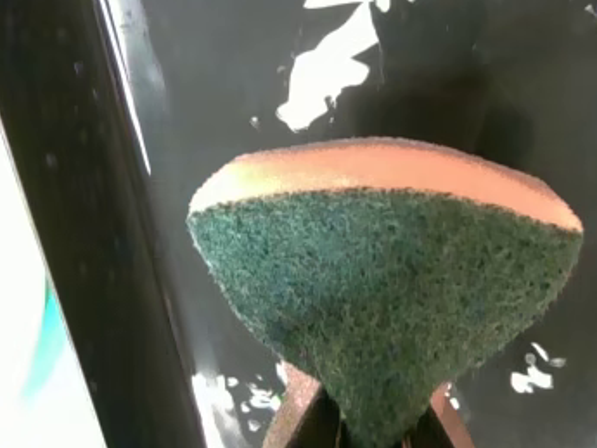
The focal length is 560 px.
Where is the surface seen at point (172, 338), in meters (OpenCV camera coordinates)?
(-0.039, 0.036, 0.185)

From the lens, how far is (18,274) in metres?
0.192

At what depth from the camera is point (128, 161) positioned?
0.167 m

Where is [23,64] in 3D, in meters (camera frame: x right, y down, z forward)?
(-0.062, -0.036, 0.135)

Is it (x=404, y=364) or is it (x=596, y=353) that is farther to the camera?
(x=596, y=353)

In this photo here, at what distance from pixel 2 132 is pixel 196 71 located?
50mm

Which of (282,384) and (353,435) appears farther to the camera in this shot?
(282,384)

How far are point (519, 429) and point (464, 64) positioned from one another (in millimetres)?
116

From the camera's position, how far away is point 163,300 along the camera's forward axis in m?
0.182

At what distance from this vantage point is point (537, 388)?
16.8 centimetres

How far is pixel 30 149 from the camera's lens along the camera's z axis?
0.137 meters

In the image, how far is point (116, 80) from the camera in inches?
6.32

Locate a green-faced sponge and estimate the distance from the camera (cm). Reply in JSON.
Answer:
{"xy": [383, 279], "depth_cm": 7.3}

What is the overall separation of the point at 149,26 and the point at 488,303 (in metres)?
0.122

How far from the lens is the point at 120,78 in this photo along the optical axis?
16.1cm

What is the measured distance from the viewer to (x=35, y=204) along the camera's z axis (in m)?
0.139

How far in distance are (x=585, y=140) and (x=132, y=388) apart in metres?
0.144

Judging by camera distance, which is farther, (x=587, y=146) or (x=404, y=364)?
(x=587, y=146)
